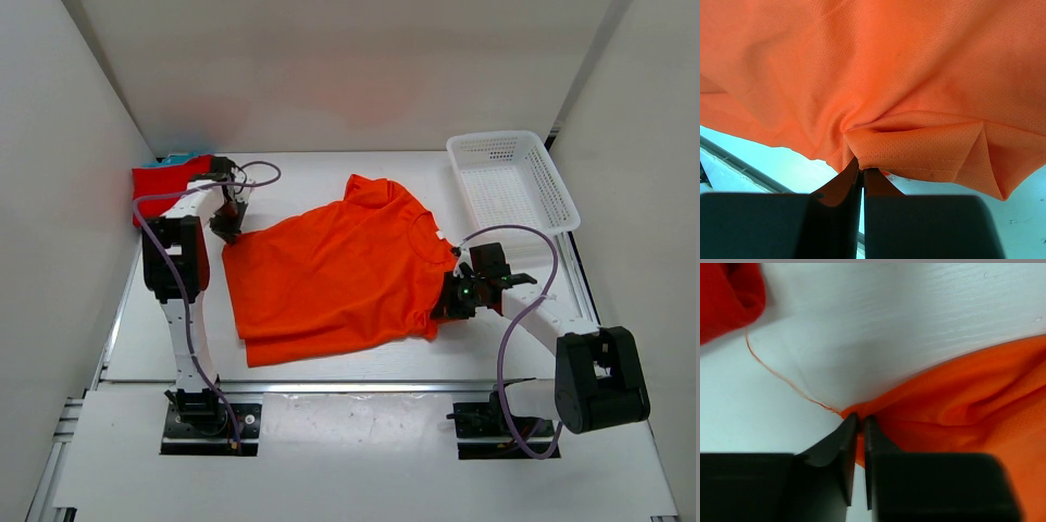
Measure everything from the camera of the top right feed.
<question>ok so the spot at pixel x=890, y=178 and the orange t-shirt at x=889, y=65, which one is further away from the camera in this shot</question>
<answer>The spot at pixel x=890, y=178 is the farther one.</answer>
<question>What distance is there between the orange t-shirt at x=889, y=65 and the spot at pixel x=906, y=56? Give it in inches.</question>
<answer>About 0.5 inches apart.</answer>
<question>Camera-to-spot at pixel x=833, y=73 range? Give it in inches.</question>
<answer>Estimated at 6.4 inches.</answer>
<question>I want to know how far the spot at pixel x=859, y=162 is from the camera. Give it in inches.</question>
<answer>It's 4.7 inches away.</answer>
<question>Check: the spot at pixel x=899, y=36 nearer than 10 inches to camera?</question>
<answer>yes</answer>
